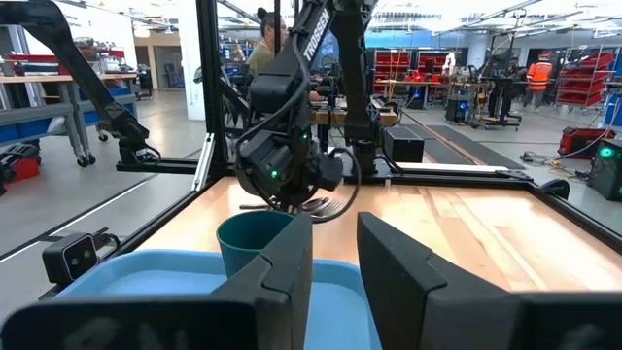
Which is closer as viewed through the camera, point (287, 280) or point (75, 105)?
point (287, 280)

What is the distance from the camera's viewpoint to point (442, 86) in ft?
15.36

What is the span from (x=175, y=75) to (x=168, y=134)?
1802 mm

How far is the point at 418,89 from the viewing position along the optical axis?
4.86 m

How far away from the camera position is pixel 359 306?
1.149 feet

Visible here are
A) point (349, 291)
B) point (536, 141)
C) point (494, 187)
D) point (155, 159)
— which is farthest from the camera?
point (536, 141)

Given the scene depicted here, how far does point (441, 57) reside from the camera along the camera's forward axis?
182.46 inches

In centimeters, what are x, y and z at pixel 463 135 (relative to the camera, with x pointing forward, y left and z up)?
(411.7, -200.6, 49.4)

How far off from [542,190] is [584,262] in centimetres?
24.5

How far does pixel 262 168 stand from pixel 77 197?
9.144 feet

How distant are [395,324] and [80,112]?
3902mm

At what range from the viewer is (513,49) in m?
4.64

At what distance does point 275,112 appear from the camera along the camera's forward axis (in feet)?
1.38

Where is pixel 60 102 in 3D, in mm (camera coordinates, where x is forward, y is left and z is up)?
(3131, 2499, 708)

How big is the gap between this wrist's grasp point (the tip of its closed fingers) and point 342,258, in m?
0.36

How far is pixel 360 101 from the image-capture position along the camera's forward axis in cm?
63.2

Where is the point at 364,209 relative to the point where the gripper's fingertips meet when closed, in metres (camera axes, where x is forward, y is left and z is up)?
(0.495, -0.095, -0.051)

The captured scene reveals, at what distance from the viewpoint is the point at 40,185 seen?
278.8 centimetres

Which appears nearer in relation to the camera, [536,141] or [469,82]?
[536,141]

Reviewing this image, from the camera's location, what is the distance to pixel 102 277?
0.38m

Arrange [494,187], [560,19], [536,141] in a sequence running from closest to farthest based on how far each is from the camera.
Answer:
1. [494,187]
2. [536,141]
3. [560,19]

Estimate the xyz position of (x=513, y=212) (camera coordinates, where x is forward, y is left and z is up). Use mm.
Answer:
(587, -382, -73)

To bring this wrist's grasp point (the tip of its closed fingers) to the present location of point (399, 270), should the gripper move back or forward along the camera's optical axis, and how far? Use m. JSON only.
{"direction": "back", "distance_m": 0.039}

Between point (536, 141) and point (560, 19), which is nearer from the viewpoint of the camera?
point (536, 141)

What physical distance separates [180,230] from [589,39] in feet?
19.94

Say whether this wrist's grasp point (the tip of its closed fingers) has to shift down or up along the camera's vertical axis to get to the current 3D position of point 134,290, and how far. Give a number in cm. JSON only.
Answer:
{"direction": "down", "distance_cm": 12.2}

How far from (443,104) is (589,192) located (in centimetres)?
265.4
